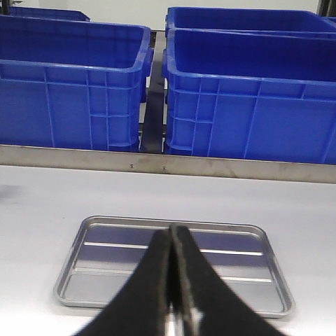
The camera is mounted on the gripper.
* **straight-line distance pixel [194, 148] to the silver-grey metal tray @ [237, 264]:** 9.7 inches
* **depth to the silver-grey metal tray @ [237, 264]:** 15.8 inches
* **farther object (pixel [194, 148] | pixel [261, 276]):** pixel [194, 148]
